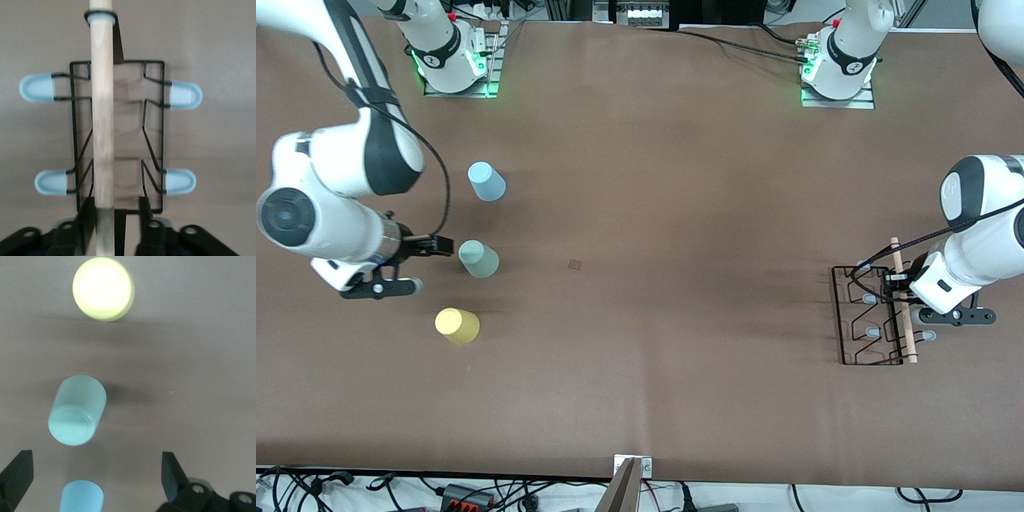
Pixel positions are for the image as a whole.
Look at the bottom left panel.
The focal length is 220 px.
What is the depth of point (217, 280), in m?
0.280
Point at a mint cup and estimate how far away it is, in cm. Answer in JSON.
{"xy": [76, 409], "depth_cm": 24.8}
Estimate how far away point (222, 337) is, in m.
0.304
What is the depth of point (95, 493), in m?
0.380
